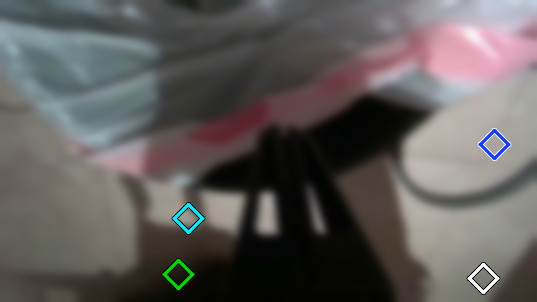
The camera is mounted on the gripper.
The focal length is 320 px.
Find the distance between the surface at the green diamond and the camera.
Close to 25.1 inches.
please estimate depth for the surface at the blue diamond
The depth is 19.7 inches.
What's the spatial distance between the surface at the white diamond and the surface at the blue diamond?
Somewhere around 13.1 inches.
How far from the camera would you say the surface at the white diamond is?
Estimated at 26.2 inches.
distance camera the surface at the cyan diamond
I'd estimate 22.2 inches.
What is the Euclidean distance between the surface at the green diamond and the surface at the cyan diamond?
Somewhere around 6.0 inches.
